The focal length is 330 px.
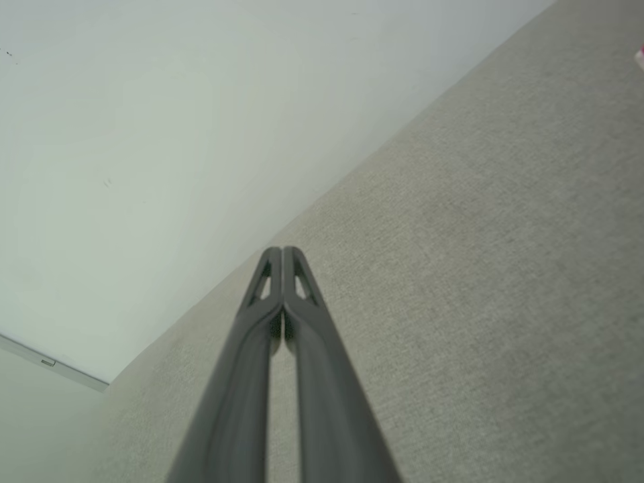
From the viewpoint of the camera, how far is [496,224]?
21.9 centimetres

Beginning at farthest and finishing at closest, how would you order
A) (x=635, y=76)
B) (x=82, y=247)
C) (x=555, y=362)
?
(x=82, y=247)
(x=635, y=76)
(x=555, y=362)

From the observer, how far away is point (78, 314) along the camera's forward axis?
0.770 meters

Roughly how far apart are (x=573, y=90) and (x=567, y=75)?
2.5cm

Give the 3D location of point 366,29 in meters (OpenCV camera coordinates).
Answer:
(0.069, -0.331, 0.513)

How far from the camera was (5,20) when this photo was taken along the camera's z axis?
43.7cm

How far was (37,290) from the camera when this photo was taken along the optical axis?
71.6 centimetres

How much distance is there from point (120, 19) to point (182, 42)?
0.102 metres

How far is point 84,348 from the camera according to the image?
84.3cm

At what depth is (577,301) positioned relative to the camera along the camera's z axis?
0.165m

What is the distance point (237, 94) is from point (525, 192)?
47.5 cm

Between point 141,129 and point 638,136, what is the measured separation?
2.079ft

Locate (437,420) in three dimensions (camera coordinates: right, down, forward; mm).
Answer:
(57, 90, 171)

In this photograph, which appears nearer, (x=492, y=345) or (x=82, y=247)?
(x=492, y=345)

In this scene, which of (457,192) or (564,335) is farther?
(457,192)

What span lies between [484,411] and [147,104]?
2.029ft

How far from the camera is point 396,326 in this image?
21.9cm

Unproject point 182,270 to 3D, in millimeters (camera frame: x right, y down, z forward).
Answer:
(-321, 66, 719)

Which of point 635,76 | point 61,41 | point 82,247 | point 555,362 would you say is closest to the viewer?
point 555,362

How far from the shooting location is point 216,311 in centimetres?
42.9

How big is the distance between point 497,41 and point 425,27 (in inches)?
4.68

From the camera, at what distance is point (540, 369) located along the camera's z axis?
0.158m

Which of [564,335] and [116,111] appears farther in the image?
[116,111]
